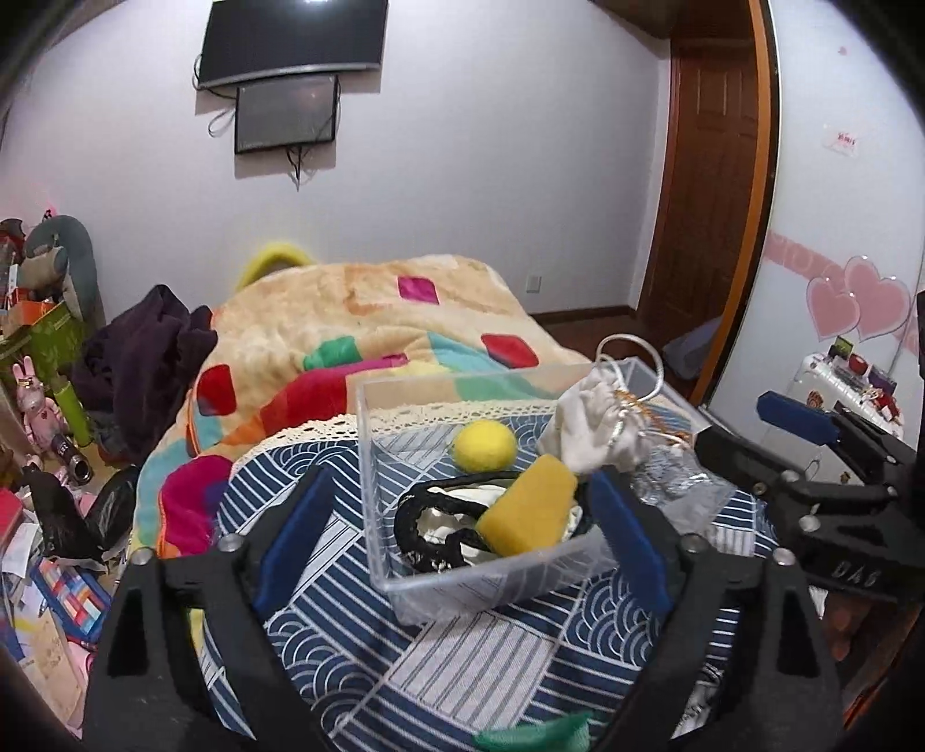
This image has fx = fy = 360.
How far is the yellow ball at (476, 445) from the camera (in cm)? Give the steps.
Physical size ~ 5.0 cm
Endpoints: (451, 448), (516, 442)
Apparent size = sqrt((516 - 451)**2 + (448 - 442)**2) = 65 px
Depth = focal length * physical size / apparent size = 360 * 5.0 / 65 = 27.7 cm
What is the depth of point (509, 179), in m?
1.485
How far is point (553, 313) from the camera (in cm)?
202.7
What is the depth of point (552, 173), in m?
1.546
